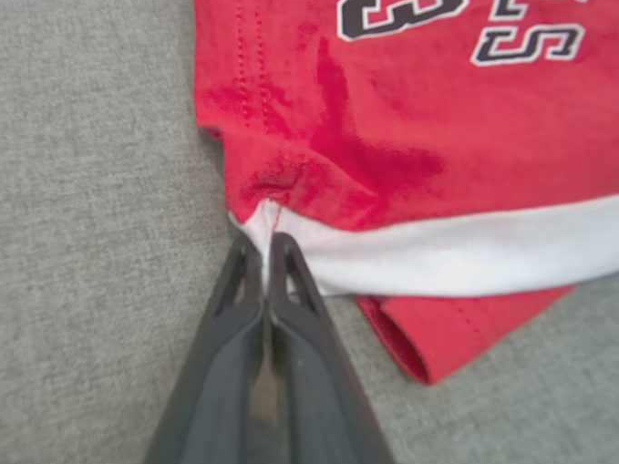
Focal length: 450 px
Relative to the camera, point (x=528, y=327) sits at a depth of 4.3 inches.
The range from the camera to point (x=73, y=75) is 4.4 inches.
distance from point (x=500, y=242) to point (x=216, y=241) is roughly 2.5 inches
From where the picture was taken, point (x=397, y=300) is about 3.9 inches away.
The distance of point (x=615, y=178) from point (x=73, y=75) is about 5.4 inches.
